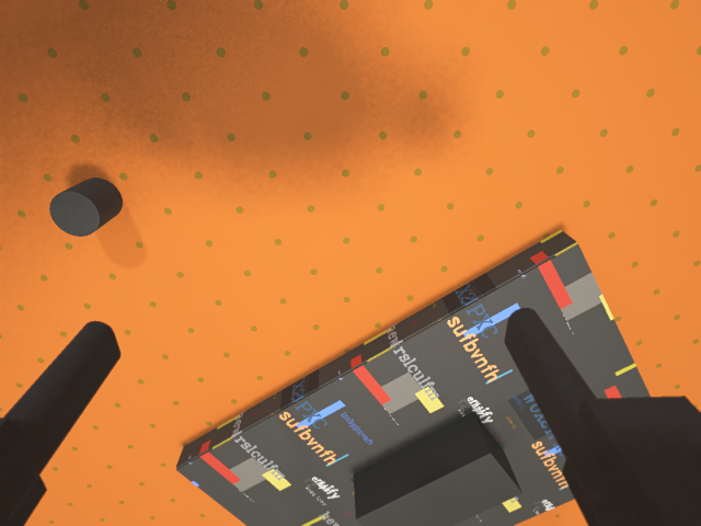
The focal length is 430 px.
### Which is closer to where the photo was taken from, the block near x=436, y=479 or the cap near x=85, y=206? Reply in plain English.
That would be the cap.

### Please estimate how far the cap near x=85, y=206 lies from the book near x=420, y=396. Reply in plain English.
I'd say 0.183 m.

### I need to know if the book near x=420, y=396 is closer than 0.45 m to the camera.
Yes

